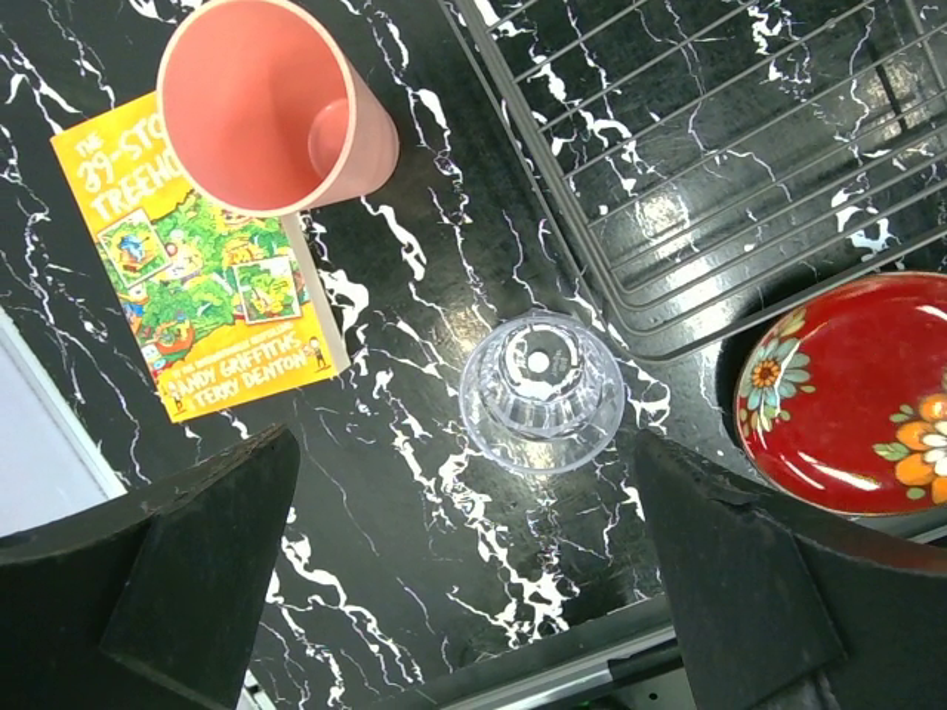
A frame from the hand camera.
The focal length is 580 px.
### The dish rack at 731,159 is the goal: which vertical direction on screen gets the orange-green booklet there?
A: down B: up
B

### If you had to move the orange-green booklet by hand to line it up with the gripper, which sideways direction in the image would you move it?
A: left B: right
B

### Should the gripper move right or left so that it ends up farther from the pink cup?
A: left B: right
B

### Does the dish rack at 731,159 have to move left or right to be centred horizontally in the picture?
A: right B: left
B

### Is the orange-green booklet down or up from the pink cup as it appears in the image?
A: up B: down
B

